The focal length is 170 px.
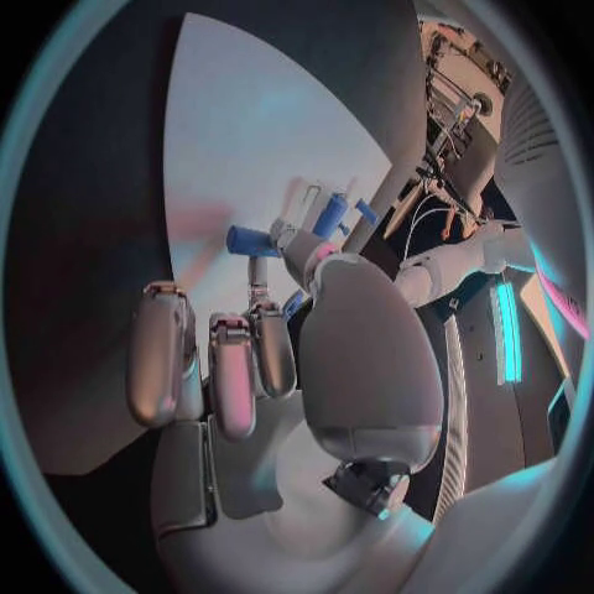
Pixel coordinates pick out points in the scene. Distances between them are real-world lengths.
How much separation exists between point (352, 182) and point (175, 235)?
0.227 m

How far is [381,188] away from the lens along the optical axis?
0.336 metres

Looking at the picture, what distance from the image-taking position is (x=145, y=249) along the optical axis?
7.9 cm

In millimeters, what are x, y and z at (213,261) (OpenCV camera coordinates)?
(-68, -23, 131)

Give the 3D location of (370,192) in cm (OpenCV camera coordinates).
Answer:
(15.7, -17.0, 29.5)

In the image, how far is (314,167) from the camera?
5.62 inches

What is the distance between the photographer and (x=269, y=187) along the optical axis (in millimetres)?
123

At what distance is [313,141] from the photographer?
0.389 feet

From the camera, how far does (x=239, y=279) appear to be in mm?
176

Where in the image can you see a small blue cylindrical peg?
(251,240)

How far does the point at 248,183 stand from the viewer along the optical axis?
10.6 centimetres

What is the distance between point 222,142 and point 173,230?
5.2 centimetres

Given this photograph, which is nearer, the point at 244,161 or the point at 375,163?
the point at 244,161

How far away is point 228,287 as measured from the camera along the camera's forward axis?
0.556 ft

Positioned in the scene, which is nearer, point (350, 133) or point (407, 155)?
point (350, 133)

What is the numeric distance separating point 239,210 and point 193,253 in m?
0.043

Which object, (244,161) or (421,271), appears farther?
(421,271)

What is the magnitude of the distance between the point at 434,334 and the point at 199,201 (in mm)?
3092
